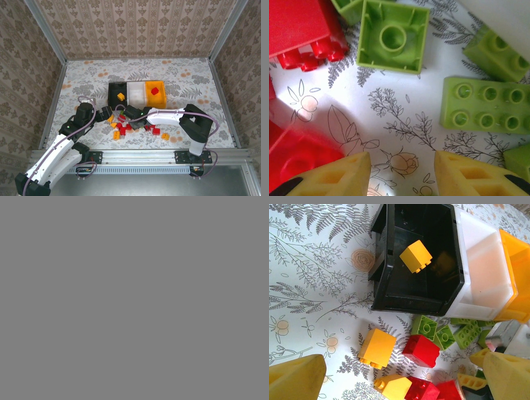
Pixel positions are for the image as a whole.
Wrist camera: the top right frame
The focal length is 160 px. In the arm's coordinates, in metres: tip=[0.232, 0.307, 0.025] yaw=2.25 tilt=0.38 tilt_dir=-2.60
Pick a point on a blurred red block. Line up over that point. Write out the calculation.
Blurred red block: pixel (297, 155)
Where the gripper would land: (401, 150)
Offset right in the image ~ -0.063 m
Offset up in the image ~ 0.002 m
Image right, in the arm's axes = (cos(yaw), sin(yaw)) = (cos(2.25), sin(2.25)) = (-0.628, 0.778)
Image up, in the arm's axes = (-sin(yaw), cos(yaw)) = (-0.778, -0.628)
Move = offset right * image right + offset up * image up = -0.063 * (-0.628, 0.778) + 0.002 * (-0.778, -0.628) = (0.038, -0.050) m
Goal = tip + move = (0.232, 0.307) + (0.038, -0.050) = (0.270, 0.257) m
Distance to move = sqrt(0.038**2 + (-0.050)**2) = 0.063 m
Lined up already (within 0.02 m)? 0.063 >= 0.02, so no
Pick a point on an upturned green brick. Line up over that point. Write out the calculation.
Upturned green brick: pixel (393, 37)
Where the gripper would land: (401, 150)
Offset right in the image ~ -0.005 m
Offset up in the image ~ 0.068 m
Image right, in the arm's axes = (cos(yaw), sin(yaw)) = (cos(2.25), sin(2.25)) = (-0.628, 0.778)
Image up, in the arm's axes = (-sin(yaw), cos(yaw)) = (-0.778, -0.628)
Move = offset right * image right + offset up * image up = -0.005 * (-0.628, 0.778) + 0.068 * (-0.778, -0.628) = (-0.050, -0.047) m
Goal = tip + move = (0.232, 0.307) + (-0.050, -0.047) = (0.182, 0.260) m
Distance to move = sqrt((-0.050)**2 + (-0.047)**2) = 0.069 m
Lined up already (within 0.02 m)? 0.069 >= 0.02, so no
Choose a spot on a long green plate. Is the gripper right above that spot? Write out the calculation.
Long green plate: pixel (485, 108)
Where the gripper would land: (401, 150)
Offset right in the image ~ 0.050 m
Offset up in the image ~ 0.028 m
Image right, in the arm's axes = (cos(yaw), sin(yaw)) = (cos(2.25), sin(2.25)) = (-0.628, 0.778)
Image up, in the arm's axes = (-sin(yaw), cos(yaw)) = (-0.778, -0.628)
Move = offset right * image right + offset up * image up = 0.050 * (-0.628, 0.778) + 0.028 * (-0.778, -0.628) = (-0.053, 0.021) m
Goal = tip + move = (0.232, 0.307) + (-0.053, 0.021) = (0.179, 0.328) m
Distance to move = sqrt((-0.053)**2 + 0.021**2) = 0.057 m
Lined up (within 0.02 m)? 0.057 >= 0.02, so no
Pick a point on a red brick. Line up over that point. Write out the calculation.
Red brick: pixel (301, 28)
Where the gripper would land: (401, 150)
Offset right in the image ~ -0.043 m
Offset up in the image ~ 0.066 m
Image right, in the arm's axes = (cos(yaw), sin(yaw)) = (cos(2.25), sin(2.25)) = (-0.628, 0.778)
Image up, in the arm's axes = (-sin(yaw), cos(yaw)) = (-0.778, -0.628)
Move = offset right * image right + offset up * image up = -0.043 * (-0.628, 0.778) + 0.066 * (-0.778, -0.628) = (-0.024, -0.075) m
Goal = tip + move = (0.232, 0.307) + (-0.024, -0.075) = (0.208, 0.232) m
Distance to move = sqrt((-0.024)**2 + (-0.075)**2) = 0.079 m
Lined up already (within 0.02 m)? 0.079 >= 0.02, so no
